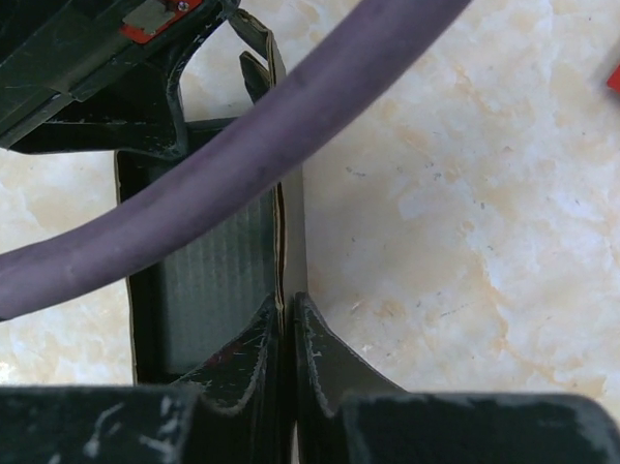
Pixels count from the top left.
Tell me the distance from the viewpoint to point (470, 362).
Answer:
23.5 centimeters
Tell me the distance from the viewpoint to point (470, 191).
Answer:
23.3 centimeters
Tell me the distance from the viewpoint to point (334, 349).
Answer:
9.5 centimeters
